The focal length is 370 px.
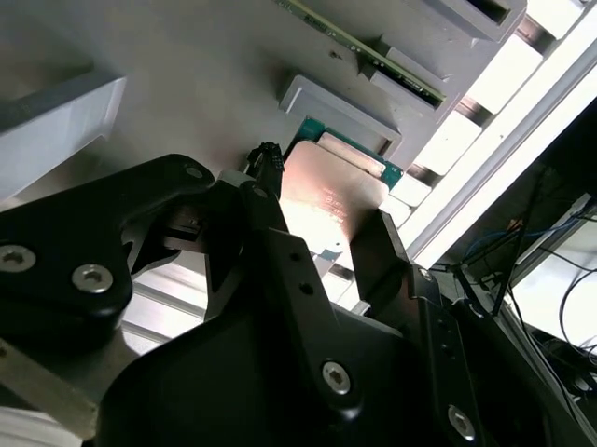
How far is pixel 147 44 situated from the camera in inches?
6.38

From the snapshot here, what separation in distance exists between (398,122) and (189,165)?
0.364 ft

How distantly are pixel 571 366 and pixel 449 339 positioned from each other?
73.72 inches

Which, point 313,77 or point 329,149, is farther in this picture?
point 313,77

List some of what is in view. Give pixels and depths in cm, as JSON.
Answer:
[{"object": "cpu", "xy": [322, 191], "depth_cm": 14.9}]

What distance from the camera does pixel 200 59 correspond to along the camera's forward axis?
0.542ft

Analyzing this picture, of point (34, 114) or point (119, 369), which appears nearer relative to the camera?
point (119, 369)

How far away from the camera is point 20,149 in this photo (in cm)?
11.5

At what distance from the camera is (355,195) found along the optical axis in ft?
0.493

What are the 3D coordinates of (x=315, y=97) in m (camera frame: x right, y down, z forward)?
(0.008, -0.054, 0.162)

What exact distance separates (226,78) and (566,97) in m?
0.166

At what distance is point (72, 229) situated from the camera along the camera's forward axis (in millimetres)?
73

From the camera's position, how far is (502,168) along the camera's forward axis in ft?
0.657

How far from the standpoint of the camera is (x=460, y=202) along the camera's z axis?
21.2 centimetres

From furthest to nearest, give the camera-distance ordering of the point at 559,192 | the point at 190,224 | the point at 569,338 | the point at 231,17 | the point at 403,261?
the point at 569,338
the point at 559,192
the point at 231,17
the point at 403,261
the point at 190,224

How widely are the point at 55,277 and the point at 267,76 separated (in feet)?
0.438

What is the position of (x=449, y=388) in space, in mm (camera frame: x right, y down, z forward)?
(31, 35, 75)

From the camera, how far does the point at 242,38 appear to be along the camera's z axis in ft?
0.528
